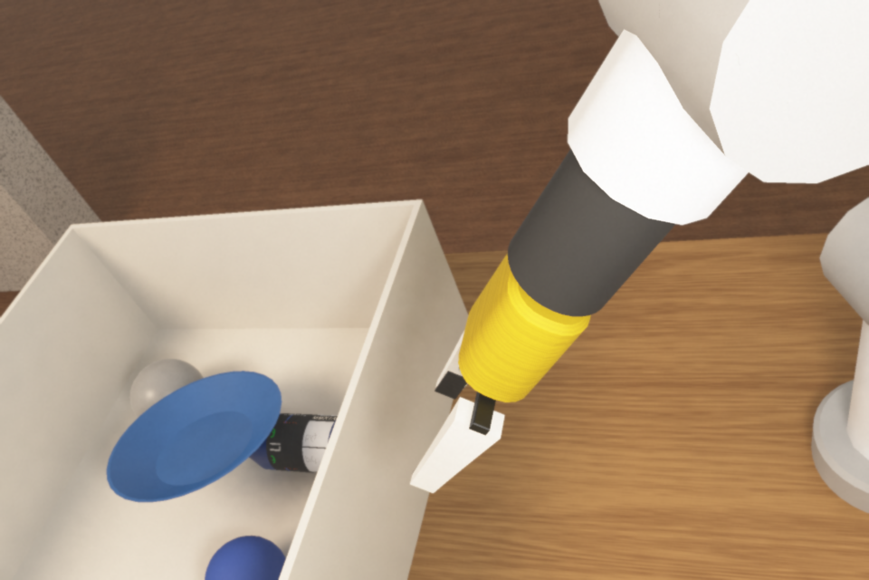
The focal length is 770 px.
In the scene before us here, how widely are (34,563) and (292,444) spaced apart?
0.290m

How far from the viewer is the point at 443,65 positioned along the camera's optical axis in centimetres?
285.7

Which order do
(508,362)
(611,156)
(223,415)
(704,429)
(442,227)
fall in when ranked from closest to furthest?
(611,156), (508,362), (704,429), (223,415), (442,227)

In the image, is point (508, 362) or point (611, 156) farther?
point (508, 362)

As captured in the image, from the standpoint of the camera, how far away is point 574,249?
0.934ft

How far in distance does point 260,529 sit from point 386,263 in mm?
267

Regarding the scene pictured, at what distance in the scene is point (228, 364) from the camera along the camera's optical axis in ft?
2.765

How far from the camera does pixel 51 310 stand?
0.778m

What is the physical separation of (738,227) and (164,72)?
272.5 centimetres

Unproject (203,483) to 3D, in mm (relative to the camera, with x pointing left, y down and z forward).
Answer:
(192, 160, 638)

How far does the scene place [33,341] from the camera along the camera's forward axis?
758 millimetres

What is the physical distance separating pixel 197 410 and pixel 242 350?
0.420 ft

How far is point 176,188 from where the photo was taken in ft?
9.248

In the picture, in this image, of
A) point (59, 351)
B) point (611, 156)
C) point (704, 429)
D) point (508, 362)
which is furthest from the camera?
point (59, 351)

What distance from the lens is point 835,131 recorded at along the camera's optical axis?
0.210 meters

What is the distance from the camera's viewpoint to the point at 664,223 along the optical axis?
27.1 centimetres

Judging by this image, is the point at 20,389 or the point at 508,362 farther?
the point at 20,389

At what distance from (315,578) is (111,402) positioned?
0.465m

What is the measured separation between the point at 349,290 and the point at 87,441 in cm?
32.8

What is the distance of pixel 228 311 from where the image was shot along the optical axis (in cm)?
85.6

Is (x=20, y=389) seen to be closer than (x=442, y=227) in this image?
Yes

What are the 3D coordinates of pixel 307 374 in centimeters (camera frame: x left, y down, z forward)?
(13.2, 8.8, 79.8)

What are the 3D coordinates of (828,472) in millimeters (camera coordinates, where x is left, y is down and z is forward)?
(-284, 131, 555)
